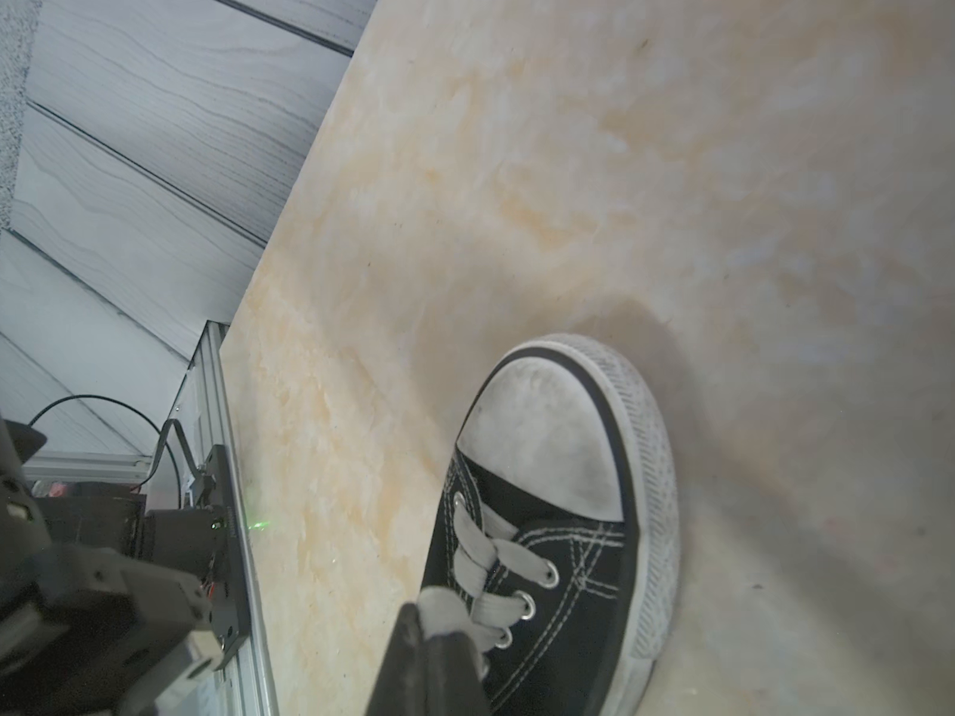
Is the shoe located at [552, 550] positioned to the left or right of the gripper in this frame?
right
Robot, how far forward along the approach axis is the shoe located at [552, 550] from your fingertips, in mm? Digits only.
35
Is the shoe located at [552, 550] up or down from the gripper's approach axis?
down
